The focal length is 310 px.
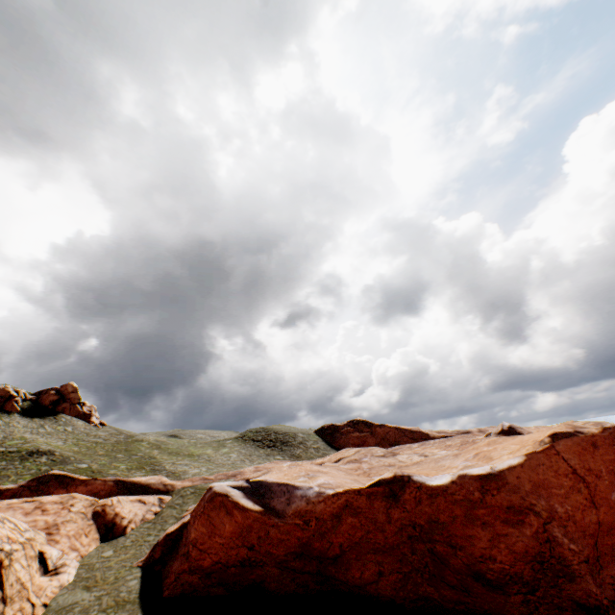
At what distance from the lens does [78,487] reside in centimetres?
2888

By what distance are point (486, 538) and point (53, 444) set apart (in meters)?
56.9

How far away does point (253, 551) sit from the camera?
56.0 feet

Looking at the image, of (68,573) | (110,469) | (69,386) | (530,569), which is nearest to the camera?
(530,569)

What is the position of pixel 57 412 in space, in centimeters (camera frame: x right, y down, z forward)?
(-4816, 2024, 5916)

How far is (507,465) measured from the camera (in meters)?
15.1

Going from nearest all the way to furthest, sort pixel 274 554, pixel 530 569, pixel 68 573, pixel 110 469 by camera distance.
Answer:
pixel 530 569 < pixel 274 554 < pixel 68 573 < pixel 110 469

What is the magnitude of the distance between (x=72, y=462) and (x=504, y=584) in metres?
47.0

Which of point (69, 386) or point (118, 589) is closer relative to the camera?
point (118, 589)

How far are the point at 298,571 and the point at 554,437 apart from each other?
15826 mm

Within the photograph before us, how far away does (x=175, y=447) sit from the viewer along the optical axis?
55219 millimetres

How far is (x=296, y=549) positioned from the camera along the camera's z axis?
54.4 feet

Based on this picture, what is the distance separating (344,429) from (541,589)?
50.6 m

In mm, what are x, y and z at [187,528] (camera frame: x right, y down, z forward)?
(-7587, 14046, 19500)

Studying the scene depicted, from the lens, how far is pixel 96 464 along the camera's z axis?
39.9 m

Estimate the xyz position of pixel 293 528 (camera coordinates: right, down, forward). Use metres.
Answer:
(-0.75, 11.87, 16.48)

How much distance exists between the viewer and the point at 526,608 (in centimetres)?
1455

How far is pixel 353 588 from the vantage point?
647 inches

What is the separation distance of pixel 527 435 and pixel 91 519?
32.0 m

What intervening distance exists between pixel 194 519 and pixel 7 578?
8.60 meters

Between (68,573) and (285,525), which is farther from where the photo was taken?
(68,573)

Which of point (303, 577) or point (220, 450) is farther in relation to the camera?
point (220, 450)

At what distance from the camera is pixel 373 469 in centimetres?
2409
